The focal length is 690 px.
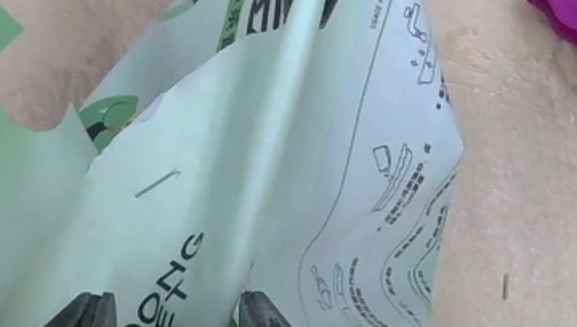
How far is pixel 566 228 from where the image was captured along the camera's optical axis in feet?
1.134

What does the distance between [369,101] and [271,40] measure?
54mm

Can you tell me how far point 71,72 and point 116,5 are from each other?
4.5 cm

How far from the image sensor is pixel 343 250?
0.695ft

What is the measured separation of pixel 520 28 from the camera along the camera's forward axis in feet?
1.233

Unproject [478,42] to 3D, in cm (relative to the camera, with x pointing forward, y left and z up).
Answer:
(37.2, -9.7, 6.2)

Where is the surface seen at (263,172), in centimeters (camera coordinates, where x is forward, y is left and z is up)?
(15.8, 0.6, -0.2)

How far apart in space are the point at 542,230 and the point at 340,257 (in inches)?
6.70

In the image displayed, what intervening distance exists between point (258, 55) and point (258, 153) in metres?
0.026

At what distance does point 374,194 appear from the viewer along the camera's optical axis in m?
0.219

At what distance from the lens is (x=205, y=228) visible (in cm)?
15.1

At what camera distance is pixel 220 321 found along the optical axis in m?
0.151

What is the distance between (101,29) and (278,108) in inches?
8.98

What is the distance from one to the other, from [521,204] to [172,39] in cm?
19.9

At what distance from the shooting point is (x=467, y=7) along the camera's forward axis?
0.377 metres

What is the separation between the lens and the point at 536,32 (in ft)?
1.232

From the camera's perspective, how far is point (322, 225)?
0.202 m

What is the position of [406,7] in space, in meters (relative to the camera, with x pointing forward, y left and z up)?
(0.223, -0.036, 0.048)
